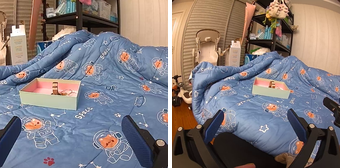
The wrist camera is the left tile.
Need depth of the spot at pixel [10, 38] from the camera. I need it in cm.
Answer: roughly 68.7 cm
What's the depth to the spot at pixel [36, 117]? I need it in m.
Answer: roughly 0.332 m
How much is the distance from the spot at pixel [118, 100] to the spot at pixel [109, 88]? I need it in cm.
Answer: roughly 11.7 cm
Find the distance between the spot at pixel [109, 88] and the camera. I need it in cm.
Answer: roughly 56.4 cm
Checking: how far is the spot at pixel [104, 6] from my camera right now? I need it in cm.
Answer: roughly 115.9 cm
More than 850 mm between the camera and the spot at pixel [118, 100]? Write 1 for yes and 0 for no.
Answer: 0
